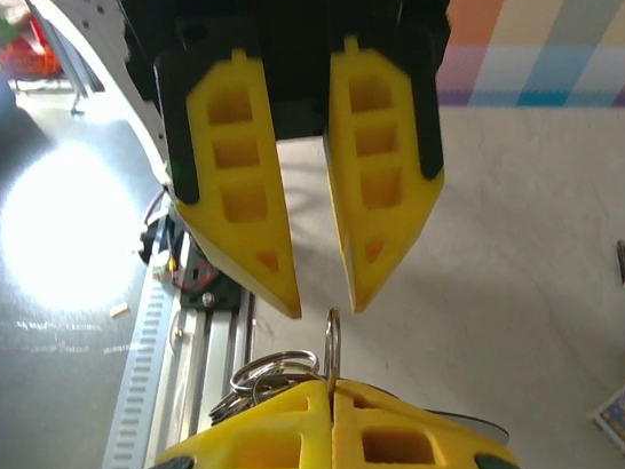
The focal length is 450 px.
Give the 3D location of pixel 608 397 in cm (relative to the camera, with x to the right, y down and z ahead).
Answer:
(31.8, 17.6, 46.9)

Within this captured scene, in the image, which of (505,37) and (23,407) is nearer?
(23,407)

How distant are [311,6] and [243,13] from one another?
1.9 cm

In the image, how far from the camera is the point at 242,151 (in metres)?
0.115

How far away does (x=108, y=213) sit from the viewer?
0.613 meters

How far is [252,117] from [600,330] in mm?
549

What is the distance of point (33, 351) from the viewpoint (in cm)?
50.4

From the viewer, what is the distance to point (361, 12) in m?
0.119

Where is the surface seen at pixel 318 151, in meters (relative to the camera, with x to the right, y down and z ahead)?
(0.010, -0.124, 0.674)

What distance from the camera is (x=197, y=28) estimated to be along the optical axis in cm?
11.8

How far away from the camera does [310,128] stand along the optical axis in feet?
0.531

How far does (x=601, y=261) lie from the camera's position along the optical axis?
56.3 cm

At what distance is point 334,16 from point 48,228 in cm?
60.0

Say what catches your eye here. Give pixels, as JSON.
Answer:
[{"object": "keyring", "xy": [332, 341]}]

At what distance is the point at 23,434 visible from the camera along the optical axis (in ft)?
1.498

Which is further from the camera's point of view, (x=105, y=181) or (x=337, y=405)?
(x=105, y=181)

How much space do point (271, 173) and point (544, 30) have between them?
2.416ft

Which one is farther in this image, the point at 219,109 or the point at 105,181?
the point at 105,181
